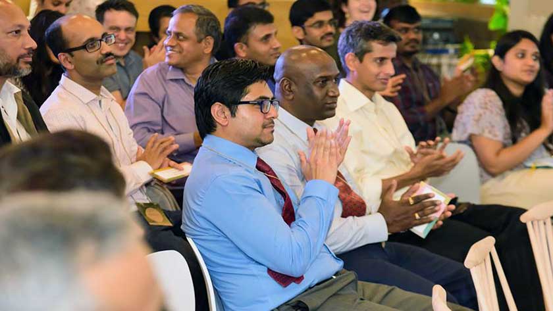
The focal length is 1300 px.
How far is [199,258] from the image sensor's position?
3.59 meters

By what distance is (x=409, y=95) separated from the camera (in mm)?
7807

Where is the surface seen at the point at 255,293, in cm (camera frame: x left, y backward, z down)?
(6, -361, 39)

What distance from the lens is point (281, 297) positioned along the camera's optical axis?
3621 mm

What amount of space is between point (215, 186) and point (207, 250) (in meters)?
0.23

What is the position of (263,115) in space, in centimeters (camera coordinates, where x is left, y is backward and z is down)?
(4, -394, -12)

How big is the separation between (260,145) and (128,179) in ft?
2.89

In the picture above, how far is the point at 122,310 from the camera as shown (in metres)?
1.30

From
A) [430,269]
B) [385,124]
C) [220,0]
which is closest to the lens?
[430,269]

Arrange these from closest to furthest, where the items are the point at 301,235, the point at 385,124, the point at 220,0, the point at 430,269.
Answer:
the point at 301,235 < the point at 430,269 < the point at 385,124 < the point at 220,0

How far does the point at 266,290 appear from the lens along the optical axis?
11.8 ft

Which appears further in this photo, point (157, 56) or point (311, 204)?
point (157, 56)

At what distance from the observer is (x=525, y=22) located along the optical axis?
1110cm

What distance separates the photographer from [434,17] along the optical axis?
455 inches

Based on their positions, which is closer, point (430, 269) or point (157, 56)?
point (430, 269)

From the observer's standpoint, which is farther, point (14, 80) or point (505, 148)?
point (505, 148)

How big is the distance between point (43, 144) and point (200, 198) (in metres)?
2.11

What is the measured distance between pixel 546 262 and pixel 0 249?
308 cm

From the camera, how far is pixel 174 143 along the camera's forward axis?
17.6 feet

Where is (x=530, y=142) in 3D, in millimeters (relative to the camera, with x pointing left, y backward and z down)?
(-1304, -6644, -68)

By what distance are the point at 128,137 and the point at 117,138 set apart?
0.45ft

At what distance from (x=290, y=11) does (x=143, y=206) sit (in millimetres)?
3513

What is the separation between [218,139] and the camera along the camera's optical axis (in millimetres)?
3876
